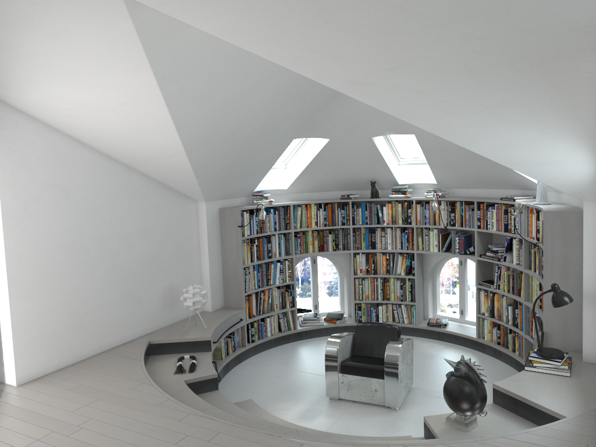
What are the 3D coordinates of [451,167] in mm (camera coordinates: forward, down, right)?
(6902, -537, 2060)

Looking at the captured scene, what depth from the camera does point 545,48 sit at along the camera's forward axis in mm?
2668

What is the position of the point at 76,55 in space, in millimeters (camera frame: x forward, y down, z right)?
(3551, -1049, -1524)

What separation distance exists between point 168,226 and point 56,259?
5.10 ft

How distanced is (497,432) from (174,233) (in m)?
4.21

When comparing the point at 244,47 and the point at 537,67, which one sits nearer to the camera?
the point at 537,67

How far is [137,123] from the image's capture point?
4.56 m

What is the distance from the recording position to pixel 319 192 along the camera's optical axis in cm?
798

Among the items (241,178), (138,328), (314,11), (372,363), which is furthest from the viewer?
(241,178)

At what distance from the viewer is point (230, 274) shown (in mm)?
7011

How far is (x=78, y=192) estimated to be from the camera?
17.2ft

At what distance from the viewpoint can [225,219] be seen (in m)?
6.97

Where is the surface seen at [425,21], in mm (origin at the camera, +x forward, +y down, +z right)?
(2618, -948, 648)

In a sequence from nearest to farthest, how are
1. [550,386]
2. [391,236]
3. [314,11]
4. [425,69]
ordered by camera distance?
[314,11]
[425,69]
[550,386]
[391,236]

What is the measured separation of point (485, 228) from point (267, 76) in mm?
3759

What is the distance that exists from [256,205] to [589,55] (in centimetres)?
507

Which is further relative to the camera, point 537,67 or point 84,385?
point 84,385

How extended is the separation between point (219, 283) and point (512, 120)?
4660 millimetres

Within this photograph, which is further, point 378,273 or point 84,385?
point 378,273

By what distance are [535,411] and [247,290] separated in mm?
3964

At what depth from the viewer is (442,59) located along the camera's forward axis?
9.55ft

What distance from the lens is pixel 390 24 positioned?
8.81 ft

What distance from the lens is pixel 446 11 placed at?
252cm
